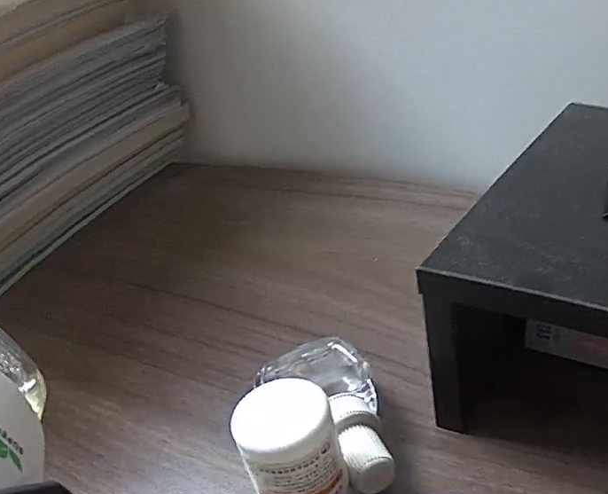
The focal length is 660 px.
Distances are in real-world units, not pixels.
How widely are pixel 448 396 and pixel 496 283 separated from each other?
2.37 inches

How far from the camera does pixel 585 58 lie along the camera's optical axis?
357 mm

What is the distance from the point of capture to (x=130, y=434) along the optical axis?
0.959 ft

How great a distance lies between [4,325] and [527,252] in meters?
0.34

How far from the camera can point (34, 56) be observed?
18.22 inches

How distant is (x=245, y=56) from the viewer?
20.00 inches

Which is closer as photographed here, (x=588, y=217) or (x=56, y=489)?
(x=56, y=489)

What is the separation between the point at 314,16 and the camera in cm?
45.6

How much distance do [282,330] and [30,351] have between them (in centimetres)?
16.2

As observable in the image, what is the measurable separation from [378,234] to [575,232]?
0.613ft

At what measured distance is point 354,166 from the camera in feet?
1.64

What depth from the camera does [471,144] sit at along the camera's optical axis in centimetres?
43.0

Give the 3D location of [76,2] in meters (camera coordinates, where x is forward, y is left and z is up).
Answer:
(0.468, 0.179, 0.196)

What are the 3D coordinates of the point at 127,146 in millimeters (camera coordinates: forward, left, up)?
(524, 144, 86)

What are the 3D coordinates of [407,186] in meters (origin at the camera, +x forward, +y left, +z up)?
(0.458, -0.070, 0.043)

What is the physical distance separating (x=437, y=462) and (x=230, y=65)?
0.38 m

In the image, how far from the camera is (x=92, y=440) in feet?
0.97

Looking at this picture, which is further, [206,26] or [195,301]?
[206,26]

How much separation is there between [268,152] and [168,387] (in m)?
0.27

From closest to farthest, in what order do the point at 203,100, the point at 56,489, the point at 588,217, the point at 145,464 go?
1. the point at 56,489
2. the point at 588,217
3. the point at 145,464
4. the point at 203,100

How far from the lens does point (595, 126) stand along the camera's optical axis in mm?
313

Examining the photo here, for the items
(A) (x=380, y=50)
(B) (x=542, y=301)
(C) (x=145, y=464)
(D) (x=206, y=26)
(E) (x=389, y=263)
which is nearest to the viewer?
(B) (x=542, y=301)

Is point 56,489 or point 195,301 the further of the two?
point 195,301
